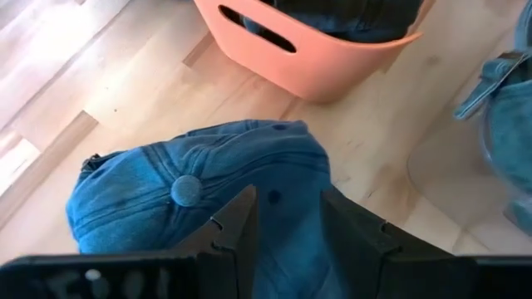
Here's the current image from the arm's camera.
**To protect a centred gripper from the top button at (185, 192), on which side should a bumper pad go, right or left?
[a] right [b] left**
b

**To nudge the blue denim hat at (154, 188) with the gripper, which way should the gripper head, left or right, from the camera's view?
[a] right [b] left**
b

